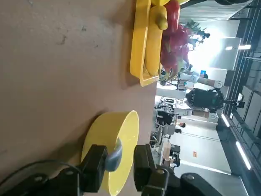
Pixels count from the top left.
**So how far away from us is point (119,102) in this picture? Round it.**
31 centimetres

**So how far away from us is the yellow bowl located at (95,133) in this picture? Round it.**
20 centimetres

**So how far away from us is point (17,172) in this picture? Round it.**
12 centimetres

**So how far away from us is point (240,128) in this picture? Round it.**
552 centimetres

